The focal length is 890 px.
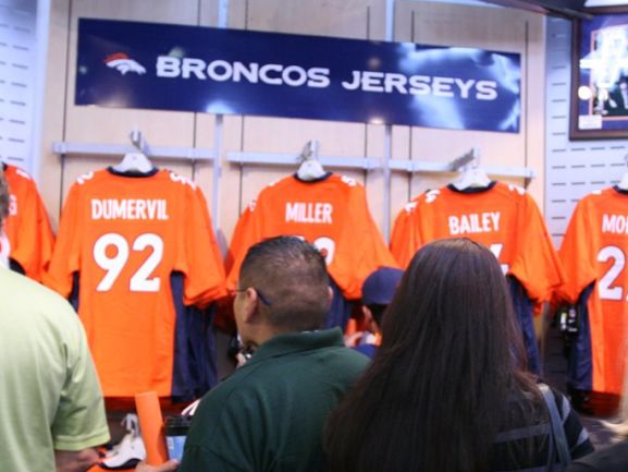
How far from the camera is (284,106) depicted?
5247 mm

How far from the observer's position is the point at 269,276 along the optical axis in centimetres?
206

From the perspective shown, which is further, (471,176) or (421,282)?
(471,176)

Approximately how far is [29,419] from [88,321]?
90.7 inches

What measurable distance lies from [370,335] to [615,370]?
1412mm

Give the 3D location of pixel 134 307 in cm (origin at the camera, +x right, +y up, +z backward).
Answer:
(-87, -35, -441)

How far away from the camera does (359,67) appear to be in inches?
209

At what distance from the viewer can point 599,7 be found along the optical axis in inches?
214

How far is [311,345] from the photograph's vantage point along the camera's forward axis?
200cm

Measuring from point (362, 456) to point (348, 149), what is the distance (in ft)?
12.4

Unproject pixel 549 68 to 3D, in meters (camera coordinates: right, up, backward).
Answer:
(1.46, 1.04, -5.50)

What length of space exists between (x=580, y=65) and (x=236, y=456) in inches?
169

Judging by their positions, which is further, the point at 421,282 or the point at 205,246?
the point at 205,246

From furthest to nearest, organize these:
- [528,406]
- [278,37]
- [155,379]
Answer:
[278,37], [155,379], [528,406]

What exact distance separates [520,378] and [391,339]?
264 millimetres

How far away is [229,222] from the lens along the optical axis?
202 inches

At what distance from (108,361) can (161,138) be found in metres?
1.40

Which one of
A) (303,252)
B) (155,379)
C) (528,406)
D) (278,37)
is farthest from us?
(278,37)

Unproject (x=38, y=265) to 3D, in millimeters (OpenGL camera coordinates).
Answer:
(-1364, -151, -4576)

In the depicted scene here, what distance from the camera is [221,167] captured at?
5.17m

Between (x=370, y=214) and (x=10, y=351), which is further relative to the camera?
(x=370, y=214)

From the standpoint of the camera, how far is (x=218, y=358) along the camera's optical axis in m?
5.02

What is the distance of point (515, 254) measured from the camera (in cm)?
473
